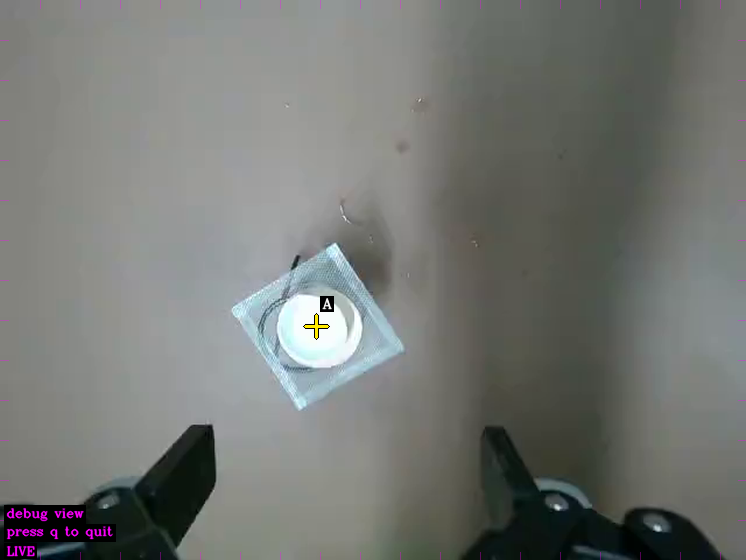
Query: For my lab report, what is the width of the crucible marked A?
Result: 8.0 centimeters
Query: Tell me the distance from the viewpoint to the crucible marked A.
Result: 43.0 centimeters
